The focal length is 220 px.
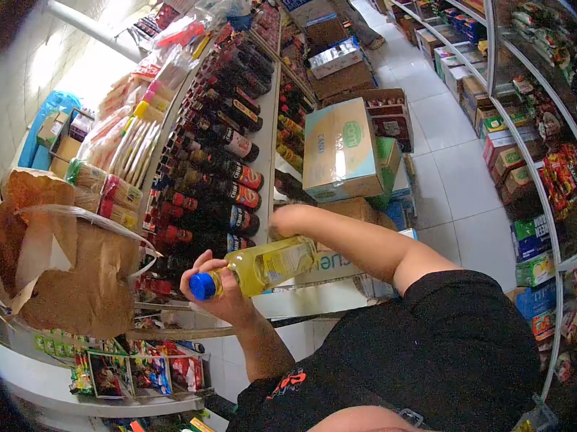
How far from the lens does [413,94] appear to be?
1405mm

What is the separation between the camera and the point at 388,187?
761mm

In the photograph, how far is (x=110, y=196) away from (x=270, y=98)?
81.3 cm

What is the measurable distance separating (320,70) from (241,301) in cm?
138.3

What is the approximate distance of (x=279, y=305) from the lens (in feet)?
1.543

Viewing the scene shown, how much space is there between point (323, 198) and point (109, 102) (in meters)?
0.838

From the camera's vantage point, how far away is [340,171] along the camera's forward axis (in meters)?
0.672

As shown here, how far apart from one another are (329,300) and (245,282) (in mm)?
196

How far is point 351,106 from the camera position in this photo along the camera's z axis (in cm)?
73.1

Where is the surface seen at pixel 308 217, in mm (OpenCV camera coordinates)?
(37, 2, 415)

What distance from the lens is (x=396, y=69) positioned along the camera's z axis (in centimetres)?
158.8

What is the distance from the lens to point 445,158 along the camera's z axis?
1.196 m

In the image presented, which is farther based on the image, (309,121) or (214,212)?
(309,121)

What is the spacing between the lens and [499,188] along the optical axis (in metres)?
0.810

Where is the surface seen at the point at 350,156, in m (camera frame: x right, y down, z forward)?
(0.198, -0.192, 0.675)

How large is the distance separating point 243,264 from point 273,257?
0.052 metres

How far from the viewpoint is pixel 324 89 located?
124.2 centimetres

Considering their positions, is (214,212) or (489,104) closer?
(214,212)

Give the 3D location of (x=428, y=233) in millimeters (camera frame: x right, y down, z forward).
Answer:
(927, 129, 1261)

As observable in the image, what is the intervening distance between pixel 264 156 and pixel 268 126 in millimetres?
151
